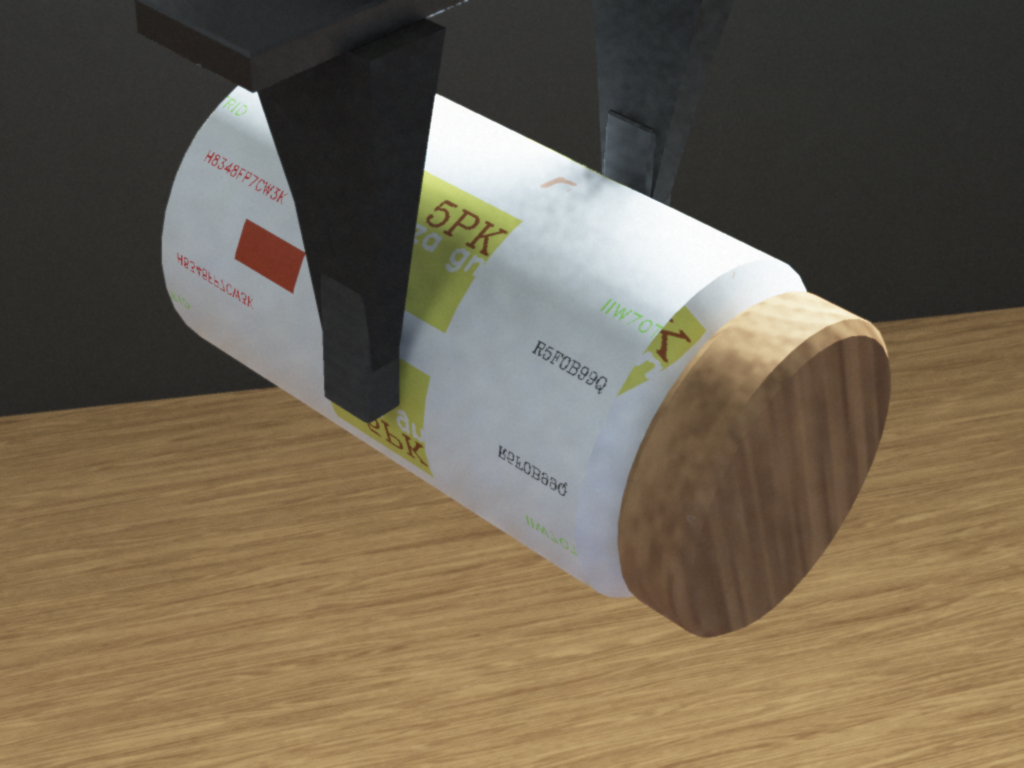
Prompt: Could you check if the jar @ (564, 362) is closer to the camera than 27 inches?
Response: yes

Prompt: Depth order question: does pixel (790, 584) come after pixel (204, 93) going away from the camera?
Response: no

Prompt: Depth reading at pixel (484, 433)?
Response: That's 11.6 inches.

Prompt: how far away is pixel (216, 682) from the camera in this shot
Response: The camera is 83.9 inches from pixel (216, 682).

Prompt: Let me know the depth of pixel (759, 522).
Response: Pixel (759, 522) sits about 11.5 inches away.

